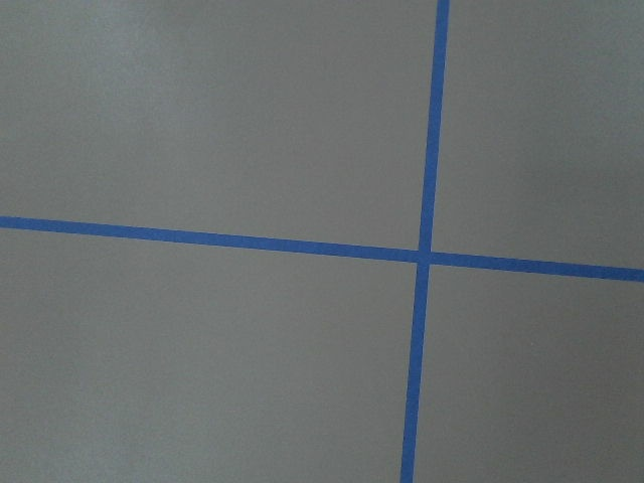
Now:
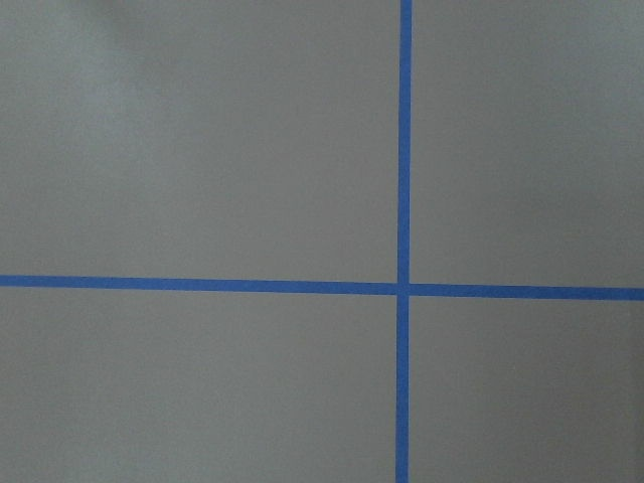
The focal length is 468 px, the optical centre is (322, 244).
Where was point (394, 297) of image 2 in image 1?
[415, 264]
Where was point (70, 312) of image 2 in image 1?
[81, 261]
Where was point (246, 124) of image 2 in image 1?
[270, 76]
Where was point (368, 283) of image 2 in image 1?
[388, 249]
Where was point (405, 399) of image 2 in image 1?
[417, 368]
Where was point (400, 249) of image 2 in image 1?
[424, 216]
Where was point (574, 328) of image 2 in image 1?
[595, 307]
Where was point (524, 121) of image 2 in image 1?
[563, 90]
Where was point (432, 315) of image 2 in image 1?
[451, 285]
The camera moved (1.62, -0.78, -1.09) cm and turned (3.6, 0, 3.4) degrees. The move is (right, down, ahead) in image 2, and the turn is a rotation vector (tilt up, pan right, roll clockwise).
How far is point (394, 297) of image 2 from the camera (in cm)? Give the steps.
Same point in image 1: (415, 264)
Lens distortion: small
Without the rotation = (415, 264) rotated by (-3.6, 0, -3.4) degrees = (417, 288)
Parallax in x = 417 − 394 = 23 px
Pixels from centre = 417 − 322 = 95 px
Depth = (focal length × move right − pixels from centre × move ahead) ÷ parallax = (468 × 1.62 − 95 × (-1.09)) ÷ 23 = (758.16 − (-103.55)) ÷ 23 = 861.71 ÷ 23 = 37.5 cm
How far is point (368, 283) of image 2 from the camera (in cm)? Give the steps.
Same point in image 1: (388, 249)
Lens distortion: small
Without the rotation = (388, 249) rotated by (-3.6, 0, -3.4) degrees = (389, 275)
Parallax in x = 389 − 368 = 21 px
Pixels from centre = 389 − 322 = 67 px
Depth = (focal length × move right − pixels from centre × move ahead) ÷ parallax = (468 × 1.62 − 67 × (-1.09)) ÷ 21 = (758.16 − (-73.03)) ÷ 21 = 831.19 ÷ 21 = 39.6 cm
